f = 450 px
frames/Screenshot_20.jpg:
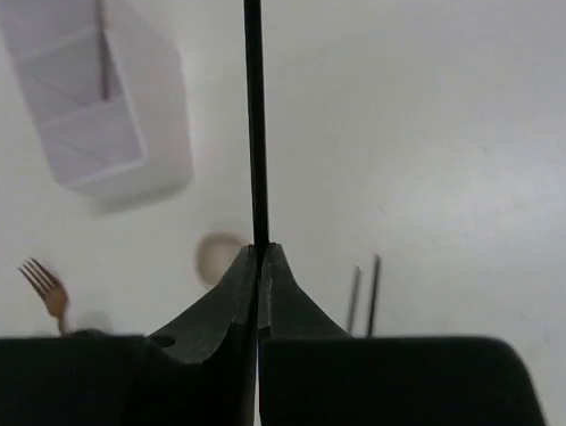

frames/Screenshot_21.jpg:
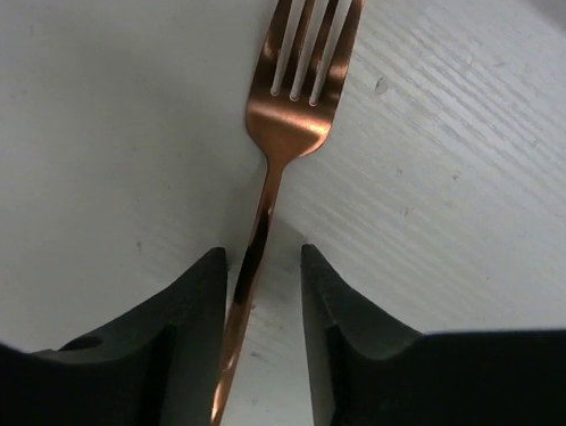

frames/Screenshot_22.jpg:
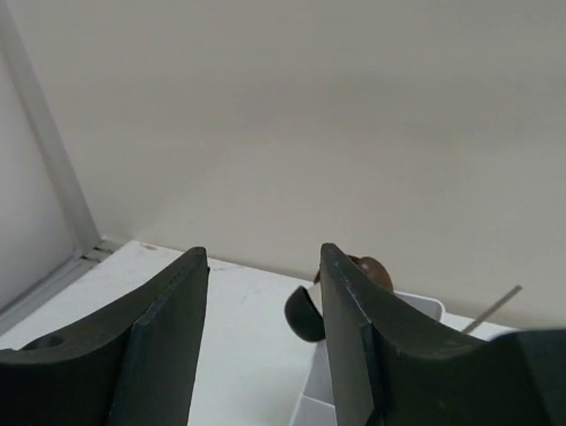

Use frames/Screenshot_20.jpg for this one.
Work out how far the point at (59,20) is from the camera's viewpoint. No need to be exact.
~37 cm.
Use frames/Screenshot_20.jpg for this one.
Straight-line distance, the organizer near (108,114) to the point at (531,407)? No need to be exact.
~37 cm.
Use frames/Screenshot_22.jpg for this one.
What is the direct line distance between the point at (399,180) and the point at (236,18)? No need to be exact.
~26 cm.
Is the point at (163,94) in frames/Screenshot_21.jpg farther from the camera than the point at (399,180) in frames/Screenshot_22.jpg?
No.
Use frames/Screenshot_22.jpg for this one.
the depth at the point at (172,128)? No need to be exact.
~63 cm.
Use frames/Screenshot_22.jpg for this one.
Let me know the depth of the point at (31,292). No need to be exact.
~75 cm.
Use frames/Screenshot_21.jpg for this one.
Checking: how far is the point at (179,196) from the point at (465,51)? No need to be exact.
~10 cm.
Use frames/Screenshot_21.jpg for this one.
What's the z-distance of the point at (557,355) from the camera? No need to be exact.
~3 cm.
